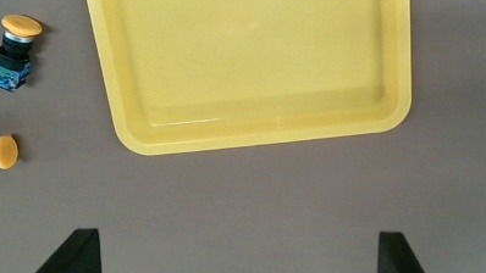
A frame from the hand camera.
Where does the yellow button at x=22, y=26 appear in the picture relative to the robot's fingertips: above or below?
above
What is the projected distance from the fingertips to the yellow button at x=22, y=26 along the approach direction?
34.7 cm
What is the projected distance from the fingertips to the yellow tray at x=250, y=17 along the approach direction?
37.0 cm
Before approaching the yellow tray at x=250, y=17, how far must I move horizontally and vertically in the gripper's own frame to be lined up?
left: 1.4 cm / up: 7.7 cm
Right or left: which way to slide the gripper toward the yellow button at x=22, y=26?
left
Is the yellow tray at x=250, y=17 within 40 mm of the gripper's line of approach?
no
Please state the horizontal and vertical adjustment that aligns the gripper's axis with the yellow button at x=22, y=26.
left: 25.5 cm / up: 6.8 cm
